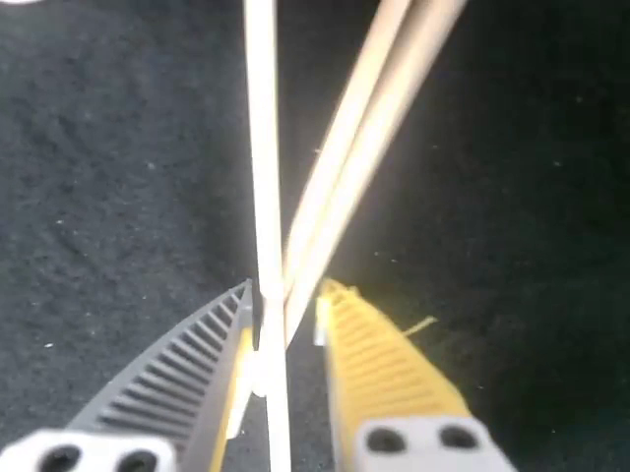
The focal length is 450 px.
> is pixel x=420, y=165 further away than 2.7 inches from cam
Yes.
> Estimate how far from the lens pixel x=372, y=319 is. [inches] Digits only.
4.4
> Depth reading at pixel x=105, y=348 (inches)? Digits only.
5.9
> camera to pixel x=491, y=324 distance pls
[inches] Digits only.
5.5
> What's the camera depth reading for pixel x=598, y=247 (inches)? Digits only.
5.1
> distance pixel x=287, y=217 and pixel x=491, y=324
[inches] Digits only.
2.8
